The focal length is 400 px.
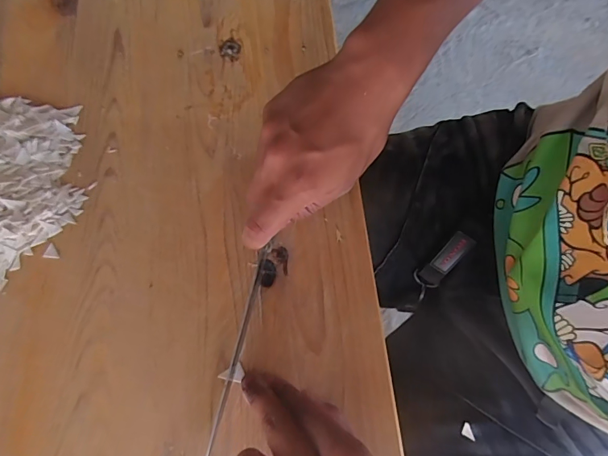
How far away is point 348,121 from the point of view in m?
0.277

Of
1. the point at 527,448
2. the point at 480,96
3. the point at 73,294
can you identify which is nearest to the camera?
the point at 73,294

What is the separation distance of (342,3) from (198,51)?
122.4cm

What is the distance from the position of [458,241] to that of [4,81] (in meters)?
0.466

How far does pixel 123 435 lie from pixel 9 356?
103mm

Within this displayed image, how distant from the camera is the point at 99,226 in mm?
332

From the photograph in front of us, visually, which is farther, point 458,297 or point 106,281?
point 458,297

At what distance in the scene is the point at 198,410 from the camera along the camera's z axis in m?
0.295

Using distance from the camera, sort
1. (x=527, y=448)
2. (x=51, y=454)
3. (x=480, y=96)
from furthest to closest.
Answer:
(x=480, y=96), (x=527, y=448), (x=51, y=454)

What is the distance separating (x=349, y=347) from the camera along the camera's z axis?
0.312 meters

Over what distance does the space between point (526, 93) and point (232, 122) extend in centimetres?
128.2

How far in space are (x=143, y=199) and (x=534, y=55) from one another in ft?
5.089

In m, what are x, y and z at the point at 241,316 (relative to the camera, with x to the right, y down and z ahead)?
(-0.050, 0.070, 0.317)

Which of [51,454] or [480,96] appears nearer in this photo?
[51,454]

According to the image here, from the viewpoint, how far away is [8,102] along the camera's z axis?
0.363 meters

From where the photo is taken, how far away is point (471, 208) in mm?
413

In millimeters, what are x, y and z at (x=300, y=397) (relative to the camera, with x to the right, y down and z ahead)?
(-2, 117, 275)

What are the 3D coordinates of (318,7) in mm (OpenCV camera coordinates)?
(15, -235, 426)

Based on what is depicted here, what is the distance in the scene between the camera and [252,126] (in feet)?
1.223

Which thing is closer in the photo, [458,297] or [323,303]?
[323,303]

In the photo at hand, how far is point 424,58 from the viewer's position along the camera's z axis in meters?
0.284

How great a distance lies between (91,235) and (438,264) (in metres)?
0.341

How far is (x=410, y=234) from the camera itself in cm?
42.8
